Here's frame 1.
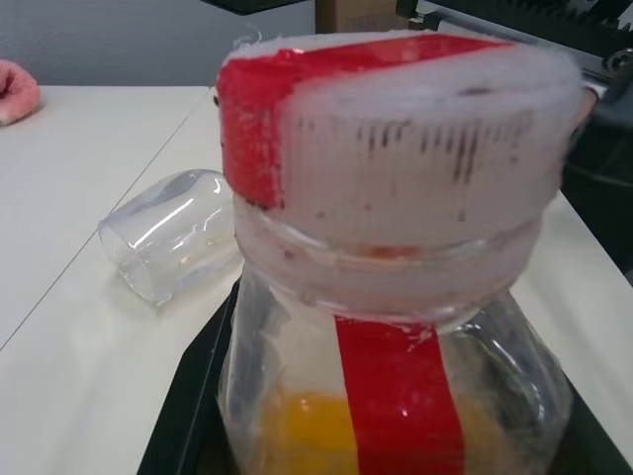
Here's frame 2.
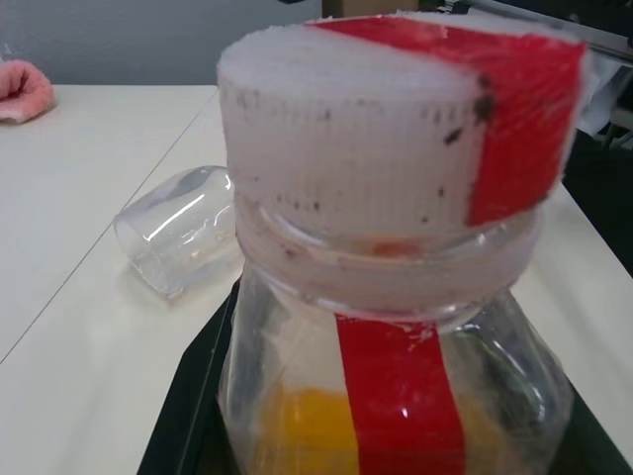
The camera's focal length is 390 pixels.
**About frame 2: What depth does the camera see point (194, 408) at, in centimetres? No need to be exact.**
Roughly 6 cm

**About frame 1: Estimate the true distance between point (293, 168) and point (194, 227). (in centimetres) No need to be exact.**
Roughly 22 cm

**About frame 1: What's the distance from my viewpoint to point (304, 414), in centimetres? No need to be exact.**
Roughly 6 cm

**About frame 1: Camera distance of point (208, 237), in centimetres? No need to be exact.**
Roughly 29 cm

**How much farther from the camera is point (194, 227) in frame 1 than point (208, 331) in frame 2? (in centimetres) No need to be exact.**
21 cm

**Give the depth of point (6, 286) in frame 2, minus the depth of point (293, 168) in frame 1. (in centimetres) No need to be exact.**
20 cm

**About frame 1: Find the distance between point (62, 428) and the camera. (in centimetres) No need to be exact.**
Roughly 19 cm

